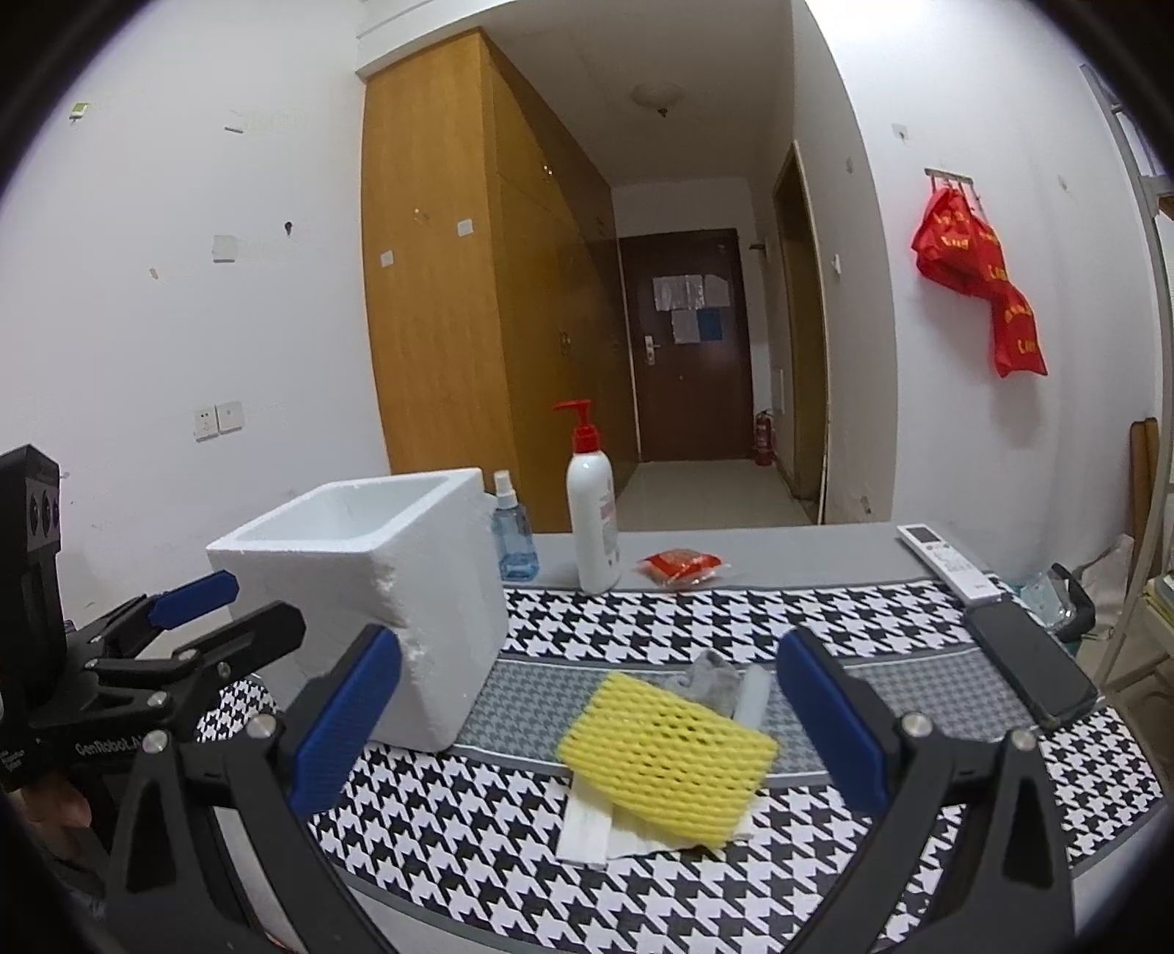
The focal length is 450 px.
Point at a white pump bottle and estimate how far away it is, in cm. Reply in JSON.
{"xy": [593, 529], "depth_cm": 44.9}
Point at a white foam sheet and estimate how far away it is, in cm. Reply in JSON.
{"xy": [595, 826], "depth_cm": 20.2}
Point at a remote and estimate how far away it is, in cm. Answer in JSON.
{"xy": [947, 562], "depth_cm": 37.0}
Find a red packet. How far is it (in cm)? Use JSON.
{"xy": [683, 567], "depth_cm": 45.6}
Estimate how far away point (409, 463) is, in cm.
171.7
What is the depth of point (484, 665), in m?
0.348
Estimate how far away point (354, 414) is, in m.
1.527
